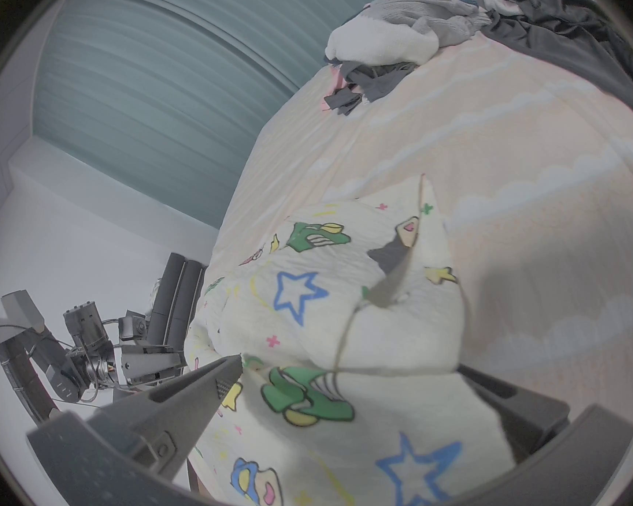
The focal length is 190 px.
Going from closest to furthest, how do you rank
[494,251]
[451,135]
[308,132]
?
[494,251]
[451,135]
[308,132]

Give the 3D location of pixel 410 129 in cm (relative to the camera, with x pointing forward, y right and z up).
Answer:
(14.7, 8.6, 11.7)

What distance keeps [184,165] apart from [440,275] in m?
1.972

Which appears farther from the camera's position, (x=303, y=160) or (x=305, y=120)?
(x=305, y=120)

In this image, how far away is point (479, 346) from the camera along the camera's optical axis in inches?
2.39

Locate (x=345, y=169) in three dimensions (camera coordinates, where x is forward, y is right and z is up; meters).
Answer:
(0.192, 0.030, 0.089)

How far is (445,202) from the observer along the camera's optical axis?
10.1 centimetres

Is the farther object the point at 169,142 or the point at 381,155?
the point at 169,142

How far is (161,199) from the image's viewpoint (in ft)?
5.287

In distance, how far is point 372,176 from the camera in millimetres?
157

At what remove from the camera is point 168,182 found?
4.905 ft

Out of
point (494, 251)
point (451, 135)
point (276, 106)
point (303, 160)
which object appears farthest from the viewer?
point (276, 106)

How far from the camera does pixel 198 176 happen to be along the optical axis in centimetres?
152.9

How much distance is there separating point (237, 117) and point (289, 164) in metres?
1.267

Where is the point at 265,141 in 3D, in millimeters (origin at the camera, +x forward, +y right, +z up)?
(697, -208, 450)

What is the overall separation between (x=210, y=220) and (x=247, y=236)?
2031 mm

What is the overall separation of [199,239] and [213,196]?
496mm

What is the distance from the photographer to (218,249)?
20.07 inches

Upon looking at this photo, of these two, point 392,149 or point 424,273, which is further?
point 392,149

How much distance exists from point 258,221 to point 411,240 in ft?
0.906

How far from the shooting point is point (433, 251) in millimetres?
95

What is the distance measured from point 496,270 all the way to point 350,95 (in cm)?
32.1

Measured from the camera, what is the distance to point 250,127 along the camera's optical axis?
1229mm
